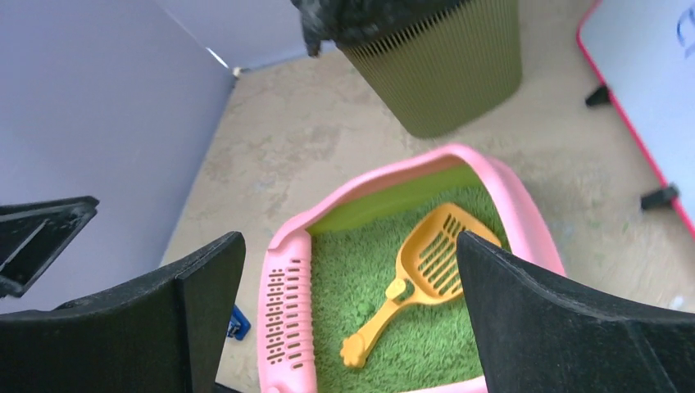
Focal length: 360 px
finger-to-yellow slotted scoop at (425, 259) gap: 33.1cm
